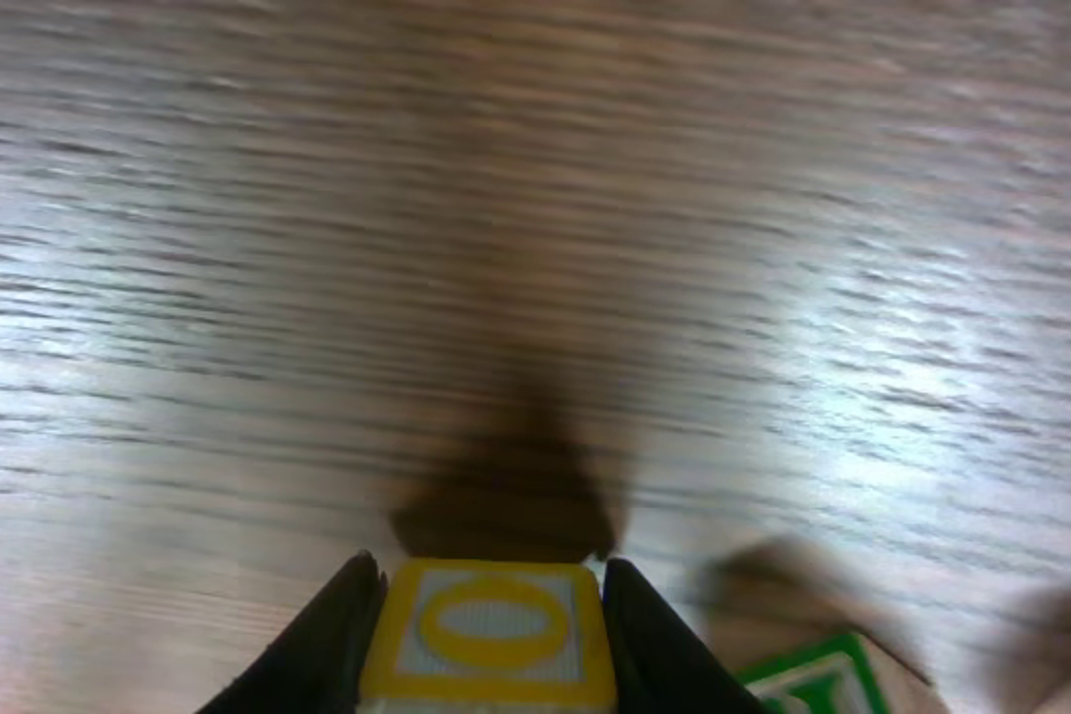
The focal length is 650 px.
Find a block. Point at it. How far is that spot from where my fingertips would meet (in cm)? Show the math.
Where the fingertips would meet: pixel (484, 591), depth ≈ 9.5 cm
Block: pixel (488, 635), depth ≈ 7.3 cm
Forward = object depth - fingertip depth = 7.3 - 9.5 = -2.2 cm
Right of the fingertips ≈ 0.1 cm
Down from the fingertips ≈ -0.3 cm
Straight-line distance = sqrt(forward^2 + right^2 + down^2) = sqrt((-2.2)^2 + 0.1^2 + (-0.3)^2) = 2.2 cm
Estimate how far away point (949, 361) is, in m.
0.073
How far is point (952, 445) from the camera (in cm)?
8.1
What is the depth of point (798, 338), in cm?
7.3
